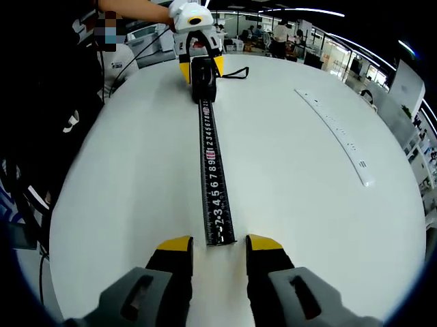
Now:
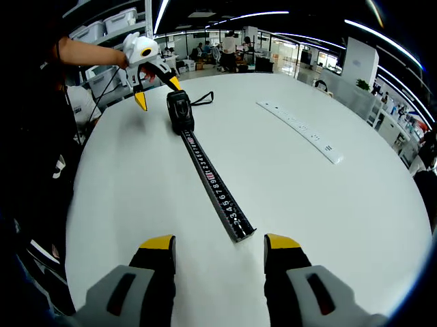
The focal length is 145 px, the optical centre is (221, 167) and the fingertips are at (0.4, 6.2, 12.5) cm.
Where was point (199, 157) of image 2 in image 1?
[207, 130]
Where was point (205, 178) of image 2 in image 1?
[203, 156]
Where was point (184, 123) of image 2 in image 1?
[204, 91]
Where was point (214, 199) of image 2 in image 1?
[203, 184]
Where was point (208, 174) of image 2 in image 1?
[209, 153]
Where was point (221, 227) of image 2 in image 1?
[200, 221]
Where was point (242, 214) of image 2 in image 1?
[228, 214]
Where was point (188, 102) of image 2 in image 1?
[214, 70]
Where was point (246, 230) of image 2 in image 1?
[226, 236]
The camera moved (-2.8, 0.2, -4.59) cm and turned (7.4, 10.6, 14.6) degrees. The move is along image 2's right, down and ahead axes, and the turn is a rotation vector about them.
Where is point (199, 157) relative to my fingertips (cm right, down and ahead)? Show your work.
Match in image 1: (207, 130)
Lens distortion: small
Corrected for the turn = (207, 130) rotated by (-7.4, -10.6, -14.6) degrees = (173, 156)
Shift in x = 173 − 199 = -26 px
Pixels from centre = 173 − 221 = -48 px
Depth = (focal length × move right − pixels from centre × move ahead) / shift = (145 × (-2.8) − (-48) × (-4.59)) / (-26) = (-406 − 220.32) / (-26) = -626.32 / (-26) = 24.1 cm
Right of the camera = (x − centre x) × depth / focal length = (199 − 221) × 24.1 / 145 = -3.7 cm
Down from the camera = (y − centre y) × depth / focal length = (157 − 167) × 24.1 / 145 = -1.7 cm
Offset = (right, down, depth) − fingertips = (-3.7, -1.7, 24.1) − (0.4, 6.2, 12.5) = (-4.1, -7.9, 11.6) cm
Would the fingertips close on that exact spot? no
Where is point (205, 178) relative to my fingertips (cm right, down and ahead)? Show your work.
Match in image 1: (203, 156)
Lens distortion: small
Corrected for the turn = (203, 156) rotated by (-7.4, -10.6, -14.6) degrees = (175, 183)
Shift in x = 175 − 205 = -30 px
Pixels from centre = 175 − 221 = -46 px
Depth = (focal length × move right − pixels from centre × move ahead) / shift = (145 × (-2.8) − (-46) × (-4.59)) / (-30) = (-406 − 211.14) / (-30) = -617.14 / (-30) = 20.6 cm
Right of the camera = (x − centre x) × depth / focal length = (205 − 221) × 20.6 / 145 = -2.3 cm
Down from the camera = (y − centre y) × depth / focal length = (178 − 167) × 20.6 / 145 = 1.6 cm
Offset = (right, down, depth) − fingertips = (-2.3, 1.6, 20.6) − (0.4, 6.2, 12.5) = (-2.7, -4.6, 8.1) cm
Would the fingertips close on that exact spot? no
